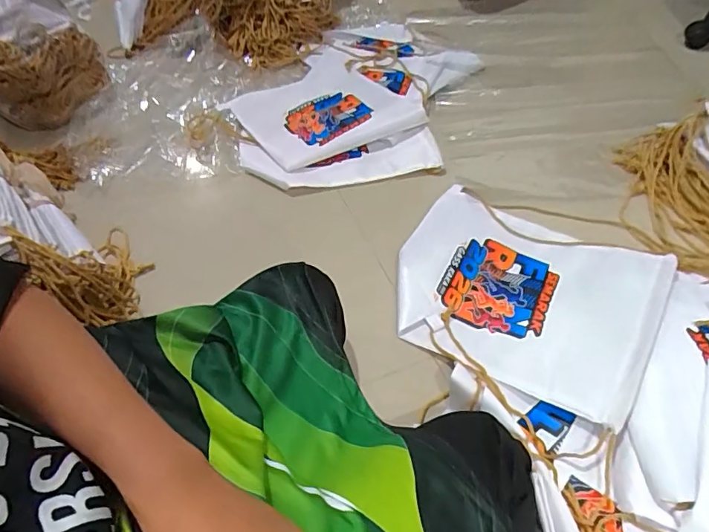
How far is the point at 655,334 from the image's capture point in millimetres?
668

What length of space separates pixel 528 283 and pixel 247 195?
0.513 meters

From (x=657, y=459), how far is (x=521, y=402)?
0.521ft

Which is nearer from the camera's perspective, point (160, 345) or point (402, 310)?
point (160, 345)

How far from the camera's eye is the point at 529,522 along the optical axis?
0.503 metres

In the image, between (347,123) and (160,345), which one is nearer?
(160,345)

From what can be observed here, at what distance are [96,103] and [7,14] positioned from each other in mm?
196

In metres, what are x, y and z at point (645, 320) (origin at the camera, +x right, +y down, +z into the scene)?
(0.400, 0.075, 0.685)

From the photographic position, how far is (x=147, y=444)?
1.078 ft

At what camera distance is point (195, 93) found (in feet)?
3.378

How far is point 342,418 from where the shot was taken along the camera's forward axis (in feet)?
1.813

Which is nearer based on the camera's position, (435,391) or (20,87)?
(435,391)

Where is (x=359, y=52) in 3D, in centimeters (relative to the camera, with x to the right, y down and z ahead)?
(1.1, -48.9, 114.2)

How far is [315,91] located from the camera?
1.045 meters

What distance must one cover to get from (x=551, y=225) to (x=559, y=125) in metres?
0.298

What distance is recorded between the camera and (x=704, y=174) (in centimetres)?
87.1

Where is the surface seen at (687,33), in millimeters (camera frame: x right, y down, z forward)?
(801, -558, 1198)

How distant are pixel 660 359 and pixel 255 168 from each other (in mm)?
730

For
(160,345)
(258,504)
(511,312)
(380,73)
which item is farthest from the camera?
(380,73)

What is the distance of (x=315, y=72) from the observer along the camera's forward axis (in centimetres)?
110.5

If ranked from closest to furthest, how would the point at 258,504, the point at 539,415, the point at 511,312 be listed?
the point at 258,504
the point at 539,415
the point at 511,312

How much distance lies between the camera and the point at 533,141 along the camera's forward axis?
1.007 meters

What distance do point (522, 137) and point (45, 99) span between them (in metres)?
0.961
